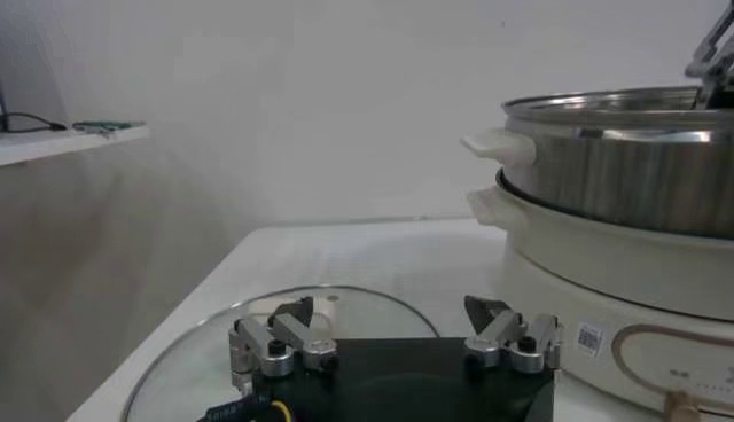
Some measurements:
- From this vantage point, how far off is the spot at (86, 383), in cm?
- About 88.8cm.
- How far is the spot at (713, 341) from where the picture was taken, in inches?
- About 9.3in.
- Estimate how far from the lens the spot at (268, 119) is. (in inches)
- About 26.1in.
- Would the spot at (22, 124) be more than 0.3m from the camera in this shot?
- Yes.
